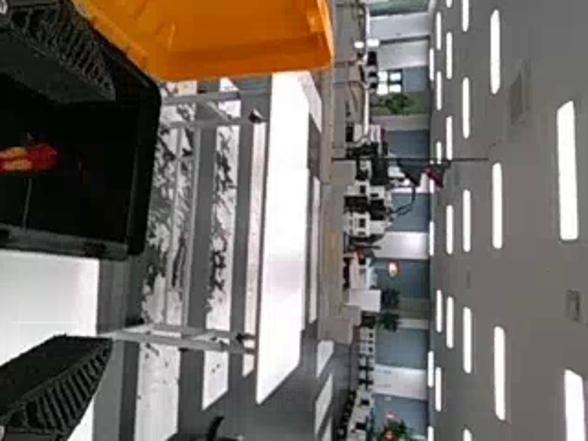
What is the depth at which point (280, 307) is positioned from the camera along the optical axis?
4.673 feet

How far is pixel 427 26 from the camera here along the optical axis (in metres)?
11.698

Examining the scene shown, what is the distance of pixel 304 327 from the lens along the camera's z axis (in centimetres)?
561.4

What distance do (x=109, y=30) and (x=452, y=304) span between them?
410.47 inches

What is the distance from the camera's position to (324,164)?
6.634 meters

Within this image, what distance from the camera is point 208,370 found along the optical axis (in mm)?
2602

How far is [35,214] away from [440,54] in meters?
12.610

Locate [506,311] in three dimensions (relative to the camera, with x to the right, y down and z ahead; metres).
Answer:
(2.928, 1.265, 5.747)

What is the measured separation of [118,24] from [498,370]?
669.5 centimetres

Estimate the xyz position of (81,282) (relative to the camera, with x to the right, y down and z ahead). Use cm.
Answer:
(-27.0, 7.8, 48.5)

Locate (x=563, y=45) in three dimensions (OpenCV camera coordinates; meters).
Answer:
(2.647, -1.738, 4.114)

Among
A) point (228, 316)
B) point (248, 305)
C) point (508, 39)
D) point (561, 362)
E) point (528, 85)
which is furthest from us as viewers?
point (508, 39)

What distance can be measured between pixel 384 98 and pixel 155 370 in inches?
464.76

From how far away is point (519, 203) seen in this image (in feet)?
17.453

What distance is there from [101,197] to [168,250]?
1766 millimetres

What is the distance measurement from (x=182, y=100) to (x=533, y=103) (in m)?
4.675

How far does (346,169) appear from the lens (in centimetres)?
695.1

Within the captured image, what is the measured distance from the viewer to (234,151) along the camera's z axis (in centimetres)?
297.4

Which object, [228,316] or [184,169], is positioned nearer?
[184,169]

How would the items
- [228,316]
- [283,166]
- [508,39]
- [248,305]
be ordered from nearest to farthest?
[283,166], [228,316], [248,305], [508,39]

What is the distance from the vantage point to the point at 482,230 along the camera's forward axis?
727.2 centimetres

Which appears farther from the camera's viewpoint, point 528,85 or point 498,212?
point 498,212

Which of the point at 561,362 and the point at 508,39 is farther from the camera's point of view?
the point at 508,39
